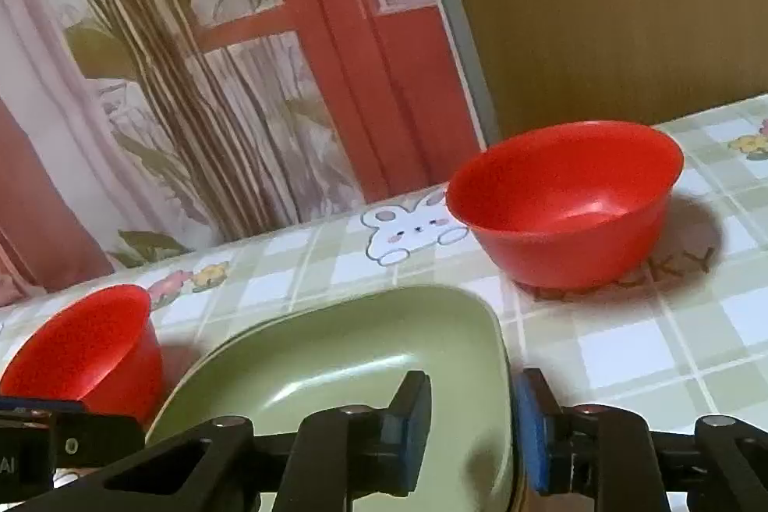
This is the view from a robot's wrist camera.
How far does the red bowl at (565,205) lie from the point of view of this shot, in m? Approx. 0.334 m
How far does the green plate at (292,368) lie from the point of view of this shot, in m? Approx. 0.226 m
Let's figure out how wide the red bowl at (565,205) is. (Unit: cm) Approx. 10.6 cm
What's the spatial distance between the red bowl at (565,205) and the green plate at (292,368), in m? Approx. 0.182 m
